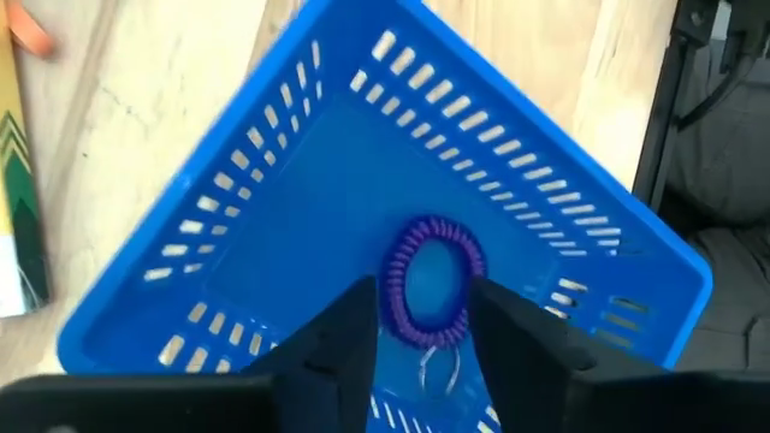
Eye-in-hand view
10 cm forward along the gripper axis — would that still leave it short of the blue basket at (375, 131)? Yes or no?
No.
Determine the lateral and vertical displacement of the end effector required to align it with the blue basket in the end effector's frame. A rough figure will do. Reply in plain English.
Move 1 cm to the left and 4 cm up.
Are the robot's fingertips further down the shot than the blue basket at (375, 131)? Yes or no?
Yes.
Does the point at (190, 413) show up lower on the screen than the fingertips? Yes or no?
Yes.
